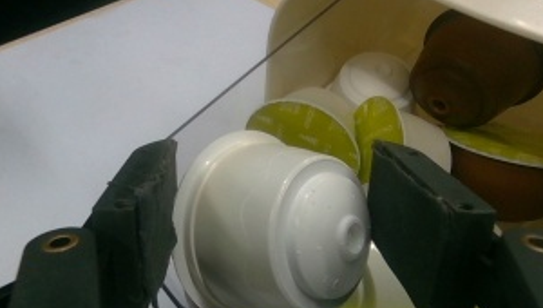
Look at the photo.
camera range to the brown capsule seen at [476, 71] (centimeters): 15.9
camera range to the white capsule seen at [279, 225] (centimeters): 8.0
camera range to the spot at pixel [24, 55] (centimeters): 38.7
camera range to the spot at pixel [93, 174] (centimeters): 30.6
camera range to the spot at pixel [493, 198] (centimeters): 16.0
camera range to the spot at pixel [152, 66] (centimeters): 40.0
